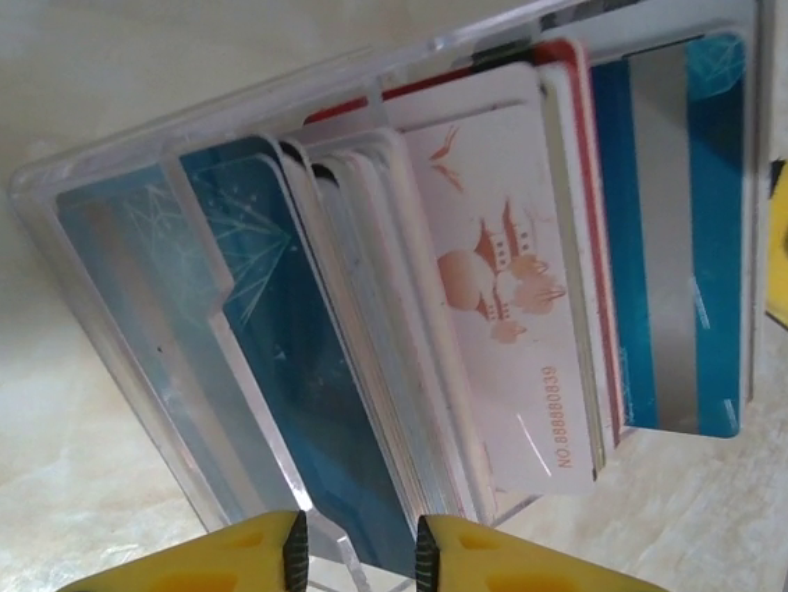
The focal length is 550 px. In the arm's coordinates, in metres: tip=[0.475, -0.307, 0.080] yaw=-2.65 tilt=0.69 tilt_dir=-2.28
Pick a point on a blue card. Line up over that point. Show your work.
Blue card: at (660, 216)
Going straight down, the gripper lands at: (221, 431)
Error right in the picture ≈ 0.069 m
Error up in the picture ≈ 0.054 m
Picture right, in the arm's axes = (cos(yaw), sin(yaw)) = (cos(-2.65), sin(-2.65)) = (-0.882, -0.472)
Picture up, in the arm's axes = (-sin(yaw), cos(yaw)) = (0.472, -0.882)
Move = error right × picture right + error up × picture up = 0.069 × (-0.882, -0.472) + 0.054 × (0.472, -0.882) = (-0.035, -0.080) m
Goal = tip + move = (0.475, -0.307) + (-0.035, -0.080) = (0.440, -0.387) m
Length of the move = √((-0.035)² + (-0.080)²) = 0.087 m
Already lined up (within 0.02 m)? 0.087 ≥ 0.02, so no
